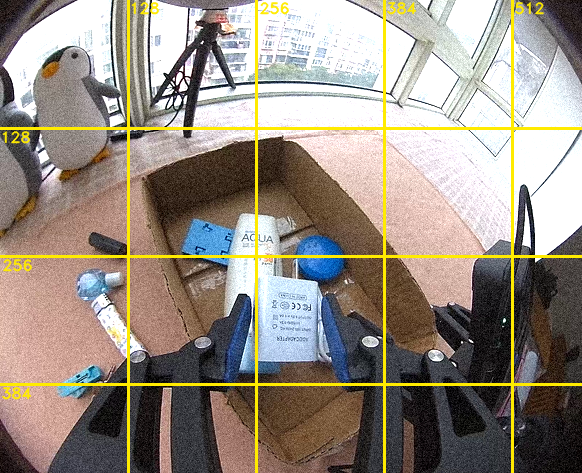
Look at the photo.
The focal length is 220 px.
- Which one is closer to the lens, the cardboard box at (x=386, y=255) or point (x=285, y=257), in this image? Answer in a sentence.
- The cardboard box at (x=386, y=255) is closer.
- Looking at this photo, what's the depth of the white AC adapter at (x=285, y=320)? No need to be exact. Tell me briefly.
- Maybe 4 inches.
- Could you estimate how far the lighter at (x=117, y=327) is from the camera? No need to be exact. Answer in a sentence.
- The depth is 6 inches.
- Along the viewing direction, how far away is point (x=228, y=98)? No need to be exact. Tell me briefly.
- Roughly 15 inches from the viewpoint.
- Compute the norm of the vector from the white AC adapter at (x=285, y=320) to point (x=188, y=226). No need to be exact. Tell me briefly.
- Just about 6 inches.
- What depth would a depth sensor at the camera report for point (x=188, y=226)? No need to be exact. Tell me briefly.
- About 8 inches from the camera.
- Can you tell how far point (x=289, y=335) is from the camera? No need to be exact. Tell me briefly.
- Roughly 4 inches.
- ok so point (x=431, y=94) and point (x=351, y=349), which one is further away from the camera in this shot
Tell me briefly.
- point (x=431, y=94)
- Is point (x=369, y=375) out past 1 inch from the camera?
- Yes.
